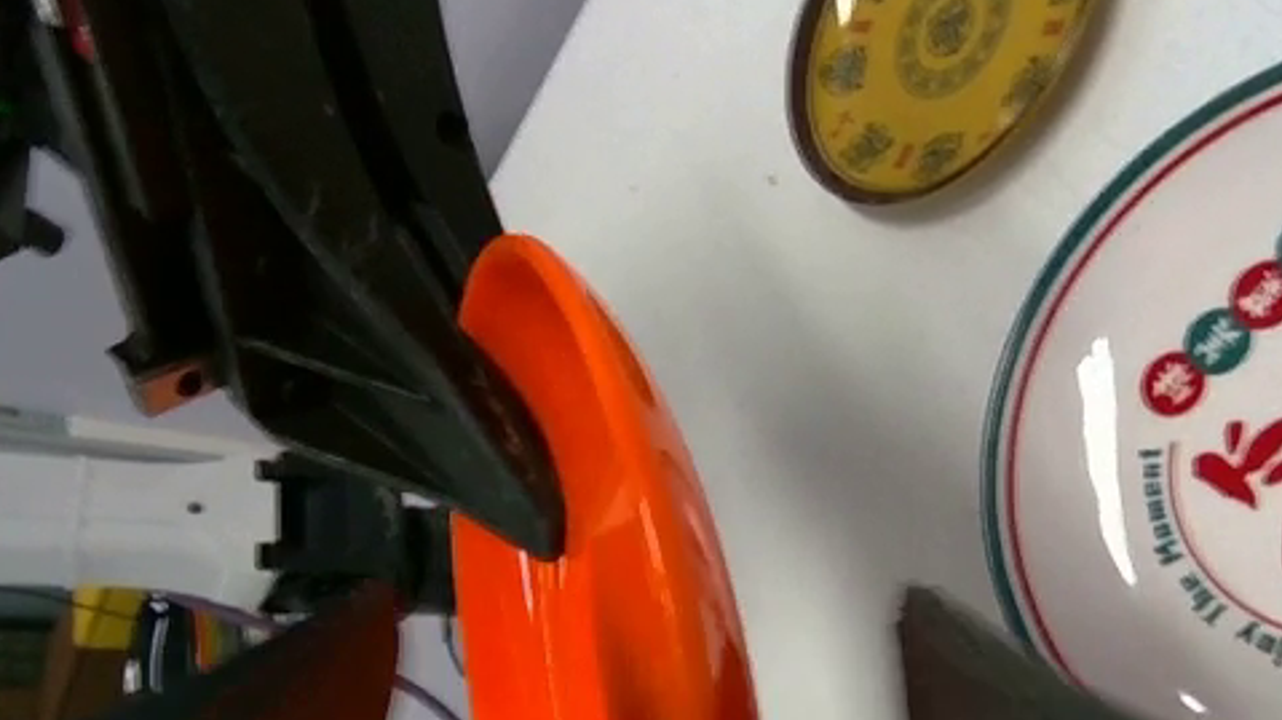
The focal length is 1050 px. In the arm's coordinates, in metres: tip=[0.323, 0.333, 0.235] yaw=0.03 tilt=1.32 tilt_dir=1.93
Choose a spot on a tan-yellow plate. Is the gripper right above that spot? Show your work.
Tan-yellow plate: pixel (951, 1)
Going straight down, the gripper lands at: (1257, 679)
Error right in the image ≈ -0.084 m
Error up in the image ≈ 0.266 m
Image right, in the arm's axes = (cos(yaw), sin(yaw)) = (cos(0.03), sin(0.03)) = (1.000, 0.030)
Image up, in the arm's axes = (-sin(yaw), cos(yaw)) = (-0.030, 1.000)
Move = error right * image right + error up * image up = -0.084 * (1.000, 0.030) + 0.266 * (-0.030, 1.000) = (-0.092, 0.263) m
New position = tip + move = (0.323, 0.333) + (-0.092, 0.263) = (0.231, 0.596) m
Length of the move = sqrt((-0.092)^2 + 0.263^2) = 0.279 m
Lined up (within 0.02 m)? 0.279 >= 0.02, so no
